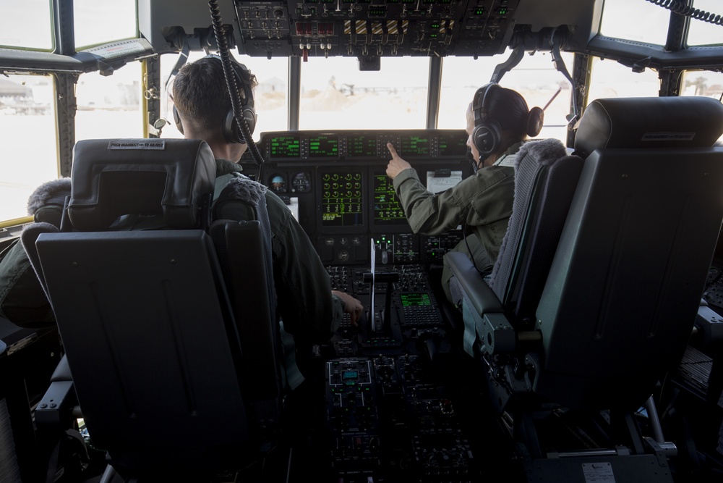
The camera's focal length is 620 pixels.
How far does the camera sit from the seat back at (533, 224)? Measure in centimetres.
157.1 cm
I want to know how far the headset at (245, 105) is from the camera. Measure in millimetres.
1587 mm
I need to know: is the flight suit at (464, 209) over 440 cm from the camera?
no
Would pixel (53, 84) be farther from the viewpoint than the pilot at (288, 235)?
yes
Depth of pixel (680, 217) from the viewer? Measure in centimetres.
147.9 cm
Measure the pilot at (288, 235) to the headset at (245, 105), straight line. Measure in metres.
0.364 m
